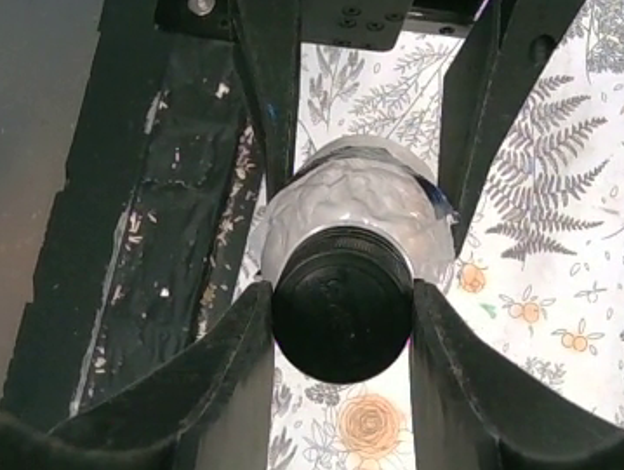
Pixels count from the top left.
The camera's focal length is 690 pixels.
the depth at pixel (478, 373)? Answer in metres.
0.092 m
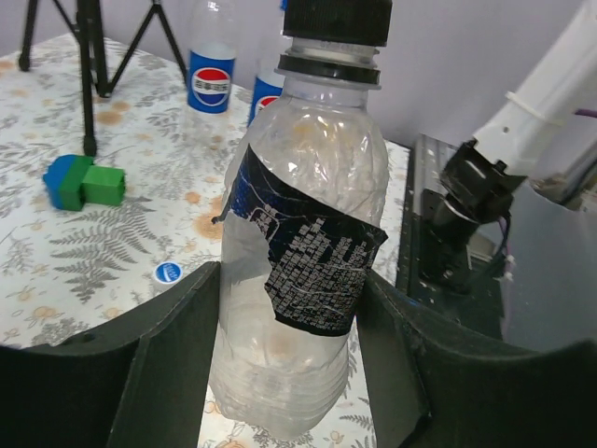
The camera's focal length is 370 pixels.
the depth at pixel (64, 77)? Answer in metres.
0.600 m
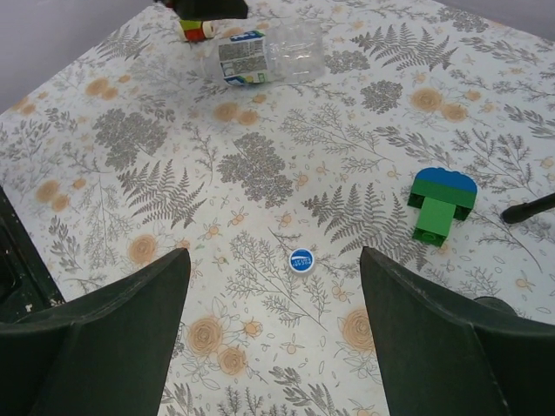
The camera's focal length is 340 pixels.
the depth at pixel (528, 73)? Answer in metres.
0.449 m
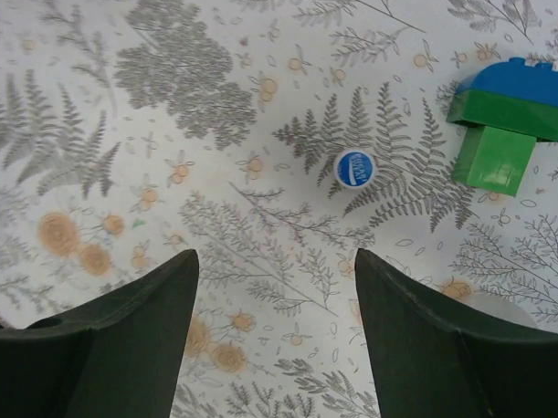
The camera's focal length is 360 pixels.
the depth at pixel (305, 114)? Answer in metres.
0.268 m
